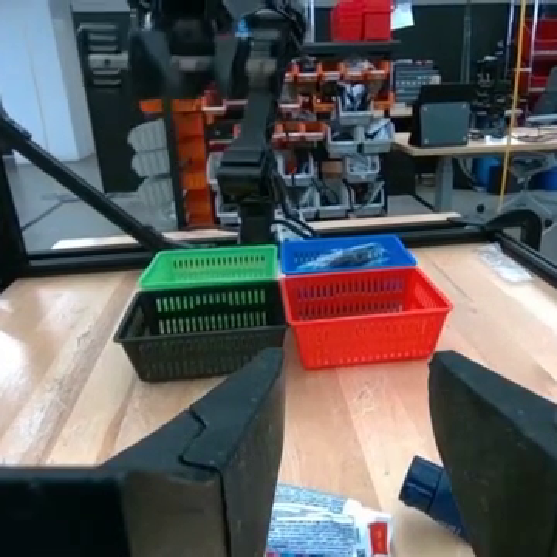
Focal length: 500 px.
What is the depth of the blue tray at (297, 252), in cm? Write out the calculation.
Physical span: about 15.0 cm
Opposite edges: (280, 259), (408, 249)
Apparent span = sqrt((408 - 280)^2 + (259 - 249)^2) = 128 px
Distance from the camera = focal length * physical span / apparent span = 500 * 15.0 / 128 = 58.6 cm
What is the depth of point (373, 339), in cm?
45.5
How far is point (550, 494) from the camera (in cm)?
6.1
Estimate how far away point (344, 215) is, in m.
2.334
